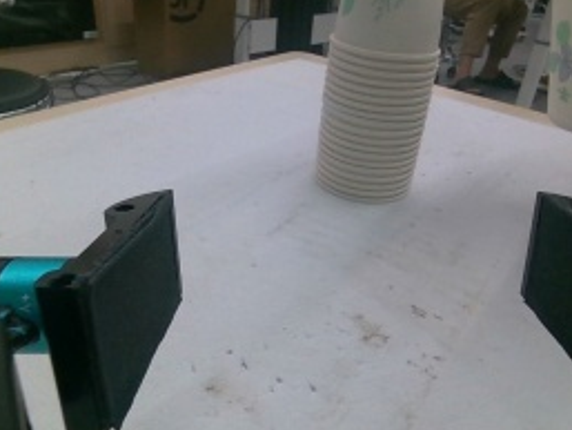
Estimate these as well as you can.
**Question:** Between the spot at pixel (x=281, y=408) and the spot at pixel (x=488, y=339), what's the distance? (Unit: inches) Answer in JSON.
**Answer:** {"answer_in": 4.2}

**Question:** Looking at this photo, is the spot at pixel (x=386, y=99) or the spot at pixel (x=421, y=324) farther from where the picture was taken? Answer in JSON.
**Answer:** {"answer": "spot at pixel (x=386, y=99)"}

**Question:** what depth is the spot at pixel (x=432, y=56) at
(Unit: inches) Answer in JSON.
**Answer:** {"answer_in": 11.6}

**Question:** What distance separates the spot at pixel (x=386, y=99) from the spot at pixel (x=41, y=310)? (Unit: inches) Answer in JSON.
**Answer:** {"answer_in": 10.3}

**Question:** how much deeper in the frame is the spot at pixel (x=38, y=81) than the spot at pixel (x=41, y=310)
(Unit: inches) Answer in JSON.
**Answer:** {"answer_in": 42.6}

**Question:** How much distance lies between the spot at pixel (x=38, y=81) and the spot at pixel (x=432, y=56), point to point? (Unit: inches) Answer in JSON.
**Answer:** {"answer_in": 43.6}

